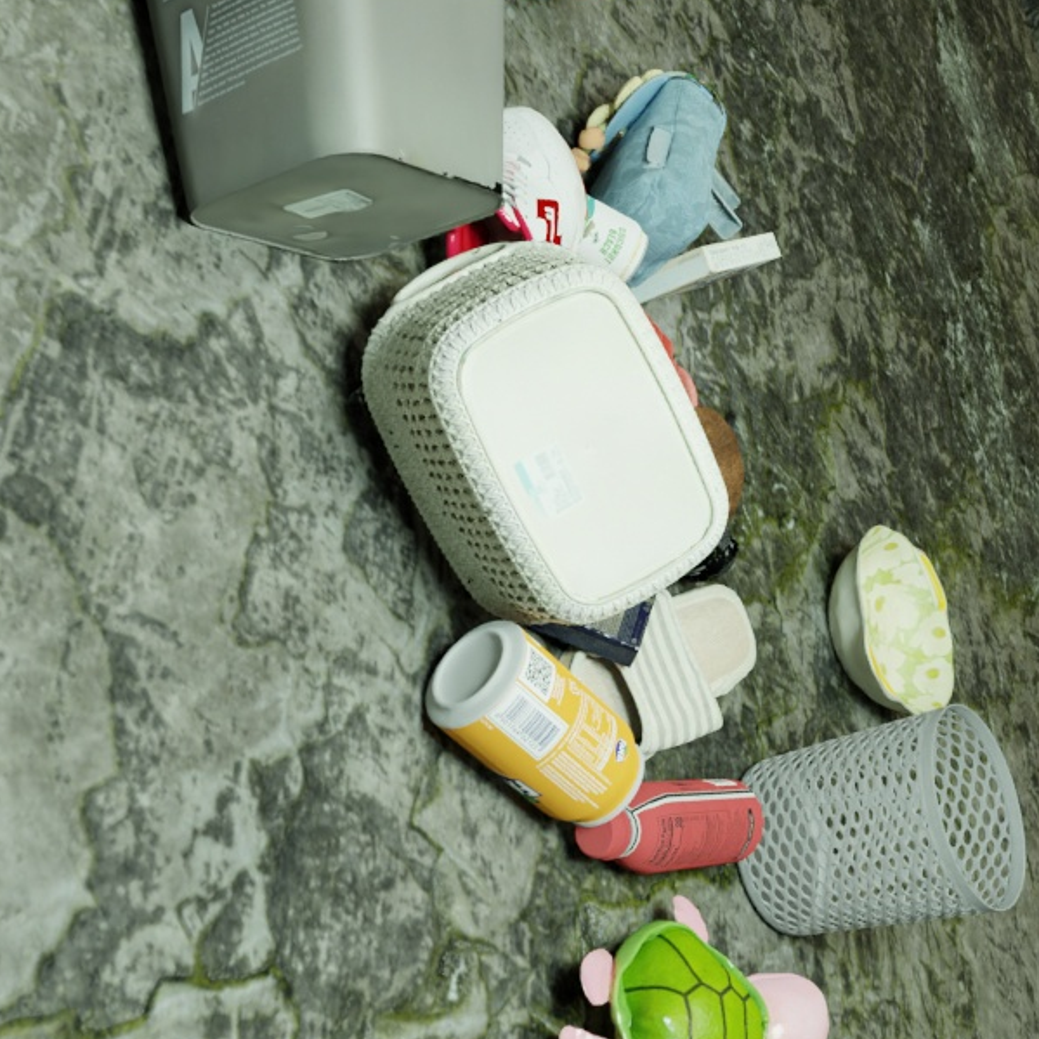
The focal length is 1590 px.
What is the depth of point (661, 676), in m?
1.175
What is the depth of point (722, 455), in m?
1.335
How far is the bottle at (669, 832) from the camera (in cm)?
112.0
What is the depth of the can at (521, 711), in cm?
101.7
